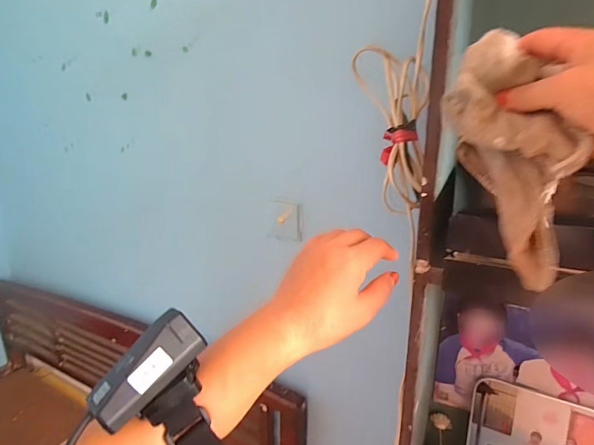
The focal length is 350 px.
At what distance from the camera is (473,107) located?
272mm

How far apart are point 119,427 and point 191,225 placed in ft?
2.078

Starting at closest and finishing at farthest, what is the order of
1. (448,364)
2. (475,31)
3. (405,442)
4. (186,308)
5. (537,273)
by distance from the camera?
1. (537,273)
2. (405,442)
3. (475,31)
4. (448,364)
5. (186,308)

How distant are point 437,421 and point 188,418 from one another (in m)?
0.694

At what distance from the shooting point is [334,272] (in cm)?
28.7

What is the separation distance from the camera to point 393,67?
566 mm

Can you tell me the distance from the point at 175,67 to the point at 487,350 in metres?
1.006

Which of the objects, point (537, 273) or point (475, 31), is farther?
point (475, 31)

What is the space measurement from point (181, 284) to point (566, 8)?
0.897 metres

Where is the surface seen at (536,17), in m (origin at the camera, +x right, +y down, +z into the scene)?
(0.418, -0.358, 0.601)

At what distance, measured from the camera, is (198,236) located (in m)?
0.827

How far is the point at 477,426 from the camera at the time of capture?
693 millimetres

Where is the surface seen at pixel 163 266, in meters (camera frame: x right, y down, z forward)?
(-0.278, 0.091, 0.745)

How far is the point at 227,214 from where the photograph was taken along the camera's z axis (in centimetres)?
92.9

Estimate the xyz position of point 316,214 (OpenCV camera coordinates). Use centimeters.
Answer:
(6.1, -2.7, 109.4)

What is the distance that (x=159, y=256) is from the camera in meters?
0.732

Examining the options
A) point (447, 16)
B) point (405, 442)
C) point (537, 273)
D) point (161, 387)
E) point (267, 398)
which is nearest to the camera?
point (161, 387)

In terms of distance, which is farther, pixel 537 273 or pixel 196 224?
pixel 196 224

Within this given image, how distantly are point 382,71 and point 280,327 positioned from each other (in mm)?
474

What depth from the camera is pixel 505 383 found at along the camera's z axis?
0.673 meters

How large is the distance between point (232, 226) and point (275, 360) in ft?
2.231

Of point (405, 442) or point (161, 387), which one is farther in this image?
point (405, 442)

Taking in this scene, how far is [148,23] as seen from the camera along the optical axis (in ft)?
3.178
